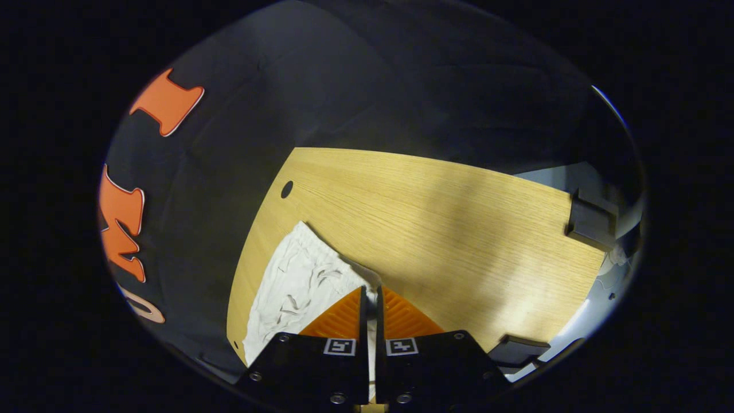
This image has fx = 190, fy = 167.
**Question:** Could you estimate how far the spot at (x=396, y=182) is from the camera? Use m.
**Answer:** 0.267

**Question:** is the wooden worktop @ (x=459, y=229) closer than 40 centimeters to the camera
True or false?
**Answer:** True

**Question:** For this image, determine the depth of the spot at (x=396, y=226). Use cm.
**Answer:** 23.6

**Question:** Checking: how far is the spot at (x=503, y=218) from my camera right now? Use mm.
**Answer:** 162

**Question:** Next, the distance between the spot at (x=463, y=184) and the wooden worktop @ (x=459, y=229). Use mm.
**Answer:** 66

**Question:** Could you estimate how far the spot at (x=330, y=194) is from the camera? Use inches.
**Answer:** 13.4

